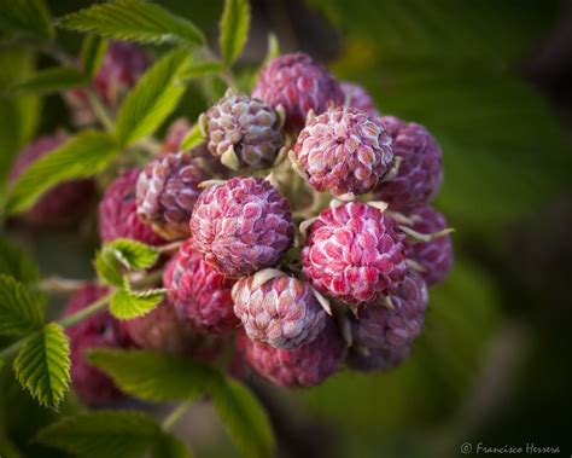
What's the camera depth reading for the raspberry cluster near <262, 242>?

Seen from the camera, the raspberry cluster near <262, 242> lies at a depth of 12.9 cm.

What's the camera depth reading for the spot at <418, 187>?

Seen from the camera, the spot at <418, 187> lies at a depth of 13.7 cm.

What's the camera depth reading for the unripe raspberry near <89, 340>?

Seen from the camera, the unripe raspberry near <89, 340> lies at a depth of 15.5 cm.

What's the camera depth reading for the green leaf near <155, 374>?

Seen from the camera, the green leaf near <155, 374> lies at a depth of 14.9 cm.

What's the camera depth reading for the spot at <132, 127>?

Seen from the camera, the spot at <132, 127> lies at a depth of 15.5 cm.

